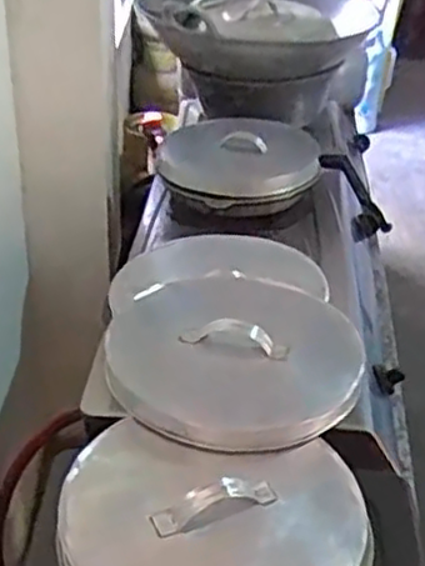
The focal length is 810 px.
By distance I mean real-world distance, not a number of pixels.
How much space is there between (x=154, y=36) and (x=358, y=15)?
1575mm

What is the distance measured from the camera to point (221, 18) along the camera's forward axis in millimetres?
1507

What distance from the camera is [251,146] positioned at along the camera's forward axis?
1.34 m

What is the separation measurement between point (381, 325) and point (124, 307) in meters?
0.55

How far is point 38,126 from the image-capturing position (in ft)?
4.37

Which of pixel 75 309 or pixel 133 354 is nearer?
pixel 133 354

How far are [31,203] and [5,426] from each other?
1.195ft

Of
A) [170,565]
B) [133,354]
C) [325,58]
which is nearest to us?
[170,565]

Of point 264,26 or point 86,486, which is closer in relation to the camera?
point 86,486

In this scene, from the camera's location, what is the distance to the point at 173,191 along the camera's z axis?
4.166ft

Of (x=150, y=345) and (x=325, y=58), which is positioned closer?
(x=150, y=345)

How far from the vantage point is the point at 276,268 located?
0.97 m

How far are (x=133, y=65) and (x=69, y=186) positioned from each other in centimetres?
157.9

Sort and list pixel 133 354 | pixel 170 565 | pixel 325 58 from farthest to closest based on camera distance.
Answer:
pixel 325 58 > pixel 133 354 > pixel 170 565

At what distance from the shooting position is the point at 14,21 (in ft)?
3.96

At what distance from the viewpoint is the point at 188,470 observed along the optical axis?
2.307 ft

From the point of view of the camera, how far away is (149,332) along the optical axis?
81.2 cm

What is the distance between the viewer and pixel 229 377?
0.78 meters

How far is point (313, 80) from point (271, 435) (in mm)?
907

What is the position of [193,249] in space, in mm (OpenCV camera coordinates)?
(-24, -40, 1013)

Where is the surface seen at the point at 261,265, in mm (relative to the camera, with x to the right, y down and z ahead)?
(59, -20, 970)

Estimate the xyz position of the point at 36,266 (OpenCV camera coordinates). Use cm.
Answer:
(-28.5, -2.4, 132.8)

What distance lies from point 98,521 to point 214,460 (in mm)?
126
